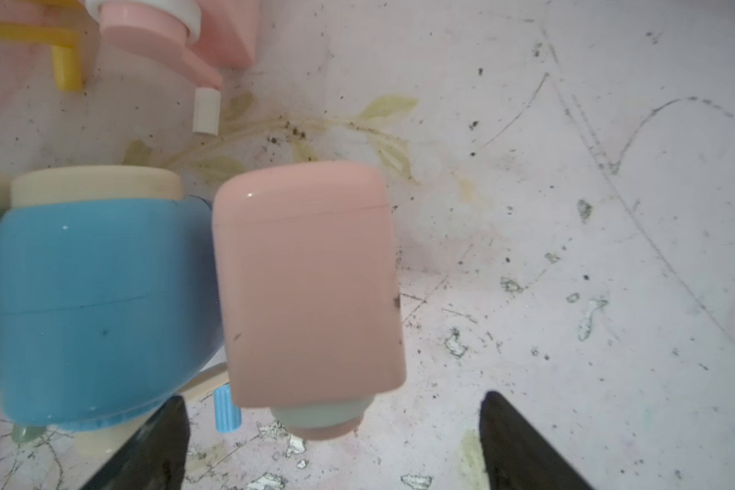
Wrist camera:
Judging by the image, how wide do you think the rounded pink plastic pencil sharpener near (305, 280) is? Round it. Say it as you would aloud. five centimetres
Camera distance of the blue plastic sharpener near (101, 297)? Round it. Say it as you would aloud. ten centimetres
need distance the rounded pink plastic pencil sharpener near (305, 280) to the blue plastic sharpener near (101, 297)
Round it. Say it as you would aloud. five centimetres
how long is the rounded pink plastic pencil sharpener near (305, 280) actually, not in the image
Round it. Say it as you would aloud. seven centimetres
